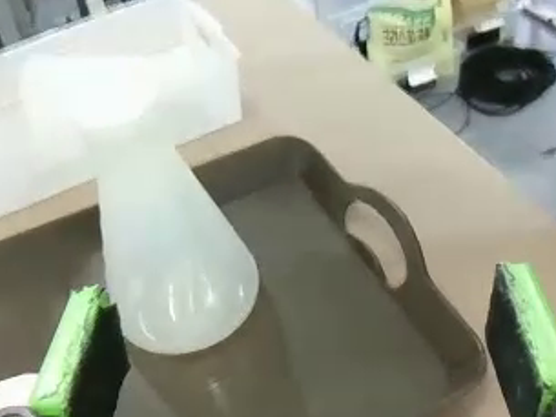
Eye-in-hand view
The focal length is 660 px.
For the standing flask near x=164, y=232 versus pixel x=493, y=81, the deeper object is pixel x=493, y=81.
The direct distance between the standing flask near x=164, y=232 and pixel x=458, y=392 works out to 19.0 cm.
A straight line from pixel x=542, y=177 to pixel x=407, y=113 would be 131.8 cm long.
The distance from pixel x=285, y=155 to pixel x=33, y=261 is 22.6 cm.
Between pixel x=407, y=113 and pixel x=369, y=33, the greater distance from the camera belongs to pixel x=369, y=33.
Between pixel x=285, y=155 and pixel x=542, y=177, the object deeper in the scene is pixel x=542, y=177.
